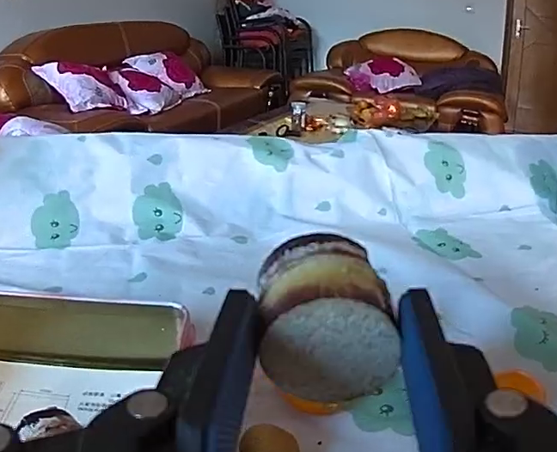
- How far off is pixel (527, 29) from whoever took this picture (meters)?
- That's 3.859 m.
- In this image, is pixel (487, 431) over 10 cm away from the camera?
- no
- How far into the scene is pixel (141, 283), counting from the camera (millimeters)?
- Approximately 365 mm.
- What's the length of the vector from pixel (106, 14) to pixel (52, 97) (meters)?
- The distance is about 1.217 m.
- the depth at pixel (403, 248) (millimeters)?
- Roughly 411 mm.
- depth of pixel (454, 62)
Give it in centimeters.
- Somewhere near 383.2 cm.
